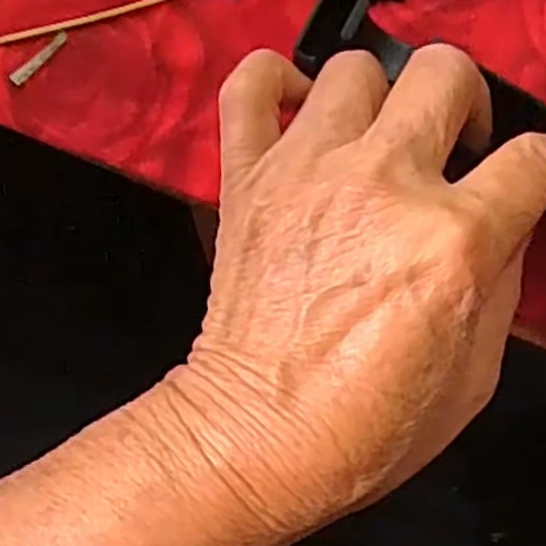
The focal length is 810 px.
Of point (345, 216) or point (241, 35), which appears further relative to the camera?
point (241, 35)

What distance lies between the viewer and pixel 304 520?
20.3cm

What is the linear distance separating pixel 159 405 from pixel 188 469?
0.021m

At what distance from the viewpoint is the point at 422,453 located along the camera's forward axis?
21.3cm

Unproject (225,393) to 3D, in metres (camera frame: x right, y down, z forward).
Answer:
(-0.012, 0.032, 0.207)

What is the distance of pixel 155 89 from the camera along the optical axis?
0.868 feet

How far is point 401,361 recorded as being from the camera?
0.655ft

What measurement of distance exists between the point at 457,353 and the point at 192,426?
2.77 inches

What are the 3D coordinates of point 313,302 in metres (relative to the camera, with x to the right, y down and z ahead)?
(0.010, 0.008, 0.205)

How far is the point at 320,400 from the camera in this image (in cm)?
20.0

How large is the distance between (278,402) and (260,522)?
0.101 ft

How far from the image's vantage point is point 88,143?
0.260m

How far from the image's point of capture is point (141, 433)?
20.6 cm

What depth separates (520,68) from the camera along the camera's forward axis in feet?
0.933

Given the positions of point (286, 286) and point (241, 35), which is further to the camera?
point (241, 35)

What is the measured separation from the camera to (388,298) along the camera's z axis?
199mm

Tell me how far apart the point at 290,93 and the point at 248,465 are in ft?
0.344

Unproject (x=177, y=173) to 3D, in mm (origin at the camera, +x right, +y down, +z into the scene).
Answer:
(-30, -31, 265)

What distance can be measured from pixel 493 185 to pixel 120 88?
12.3cm
